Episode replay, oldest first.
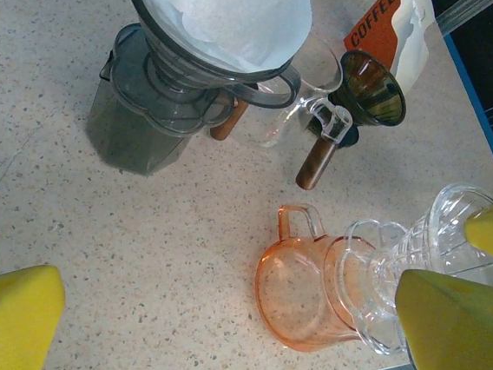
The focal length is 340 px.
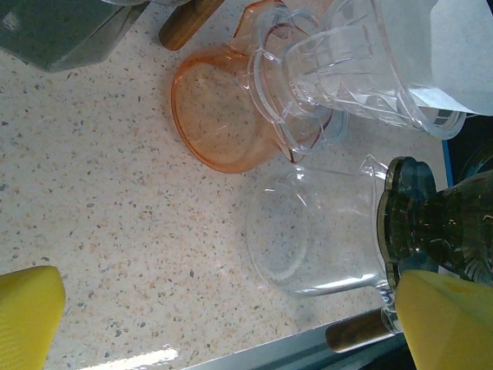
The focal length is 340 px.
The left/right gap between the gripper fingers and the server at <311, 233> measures 8.5 cm right.
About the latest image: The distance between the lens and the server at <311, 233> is 34.7 cm.
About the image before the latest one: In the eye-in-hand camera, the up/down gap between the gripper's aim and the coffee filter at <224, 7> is 6.4 cm up.
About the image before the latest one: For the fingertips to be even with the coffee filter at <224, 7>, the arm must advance 16.0 cm.
